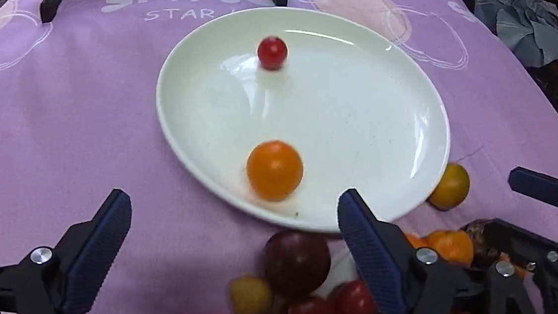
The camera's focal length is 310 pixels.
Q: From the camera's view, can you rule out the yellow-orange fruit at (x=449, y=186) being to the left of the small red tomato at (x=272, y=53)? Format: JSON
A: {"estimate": "yes"}
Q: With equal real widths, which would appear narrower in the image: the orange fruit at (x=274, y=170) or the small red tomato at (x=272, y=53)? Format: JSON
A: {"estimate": "the small red tomato"}
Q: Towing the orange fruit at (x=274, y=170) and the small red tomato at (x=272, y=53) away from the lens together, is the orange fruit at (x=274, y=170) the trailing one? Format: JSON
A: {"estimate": "yes"}
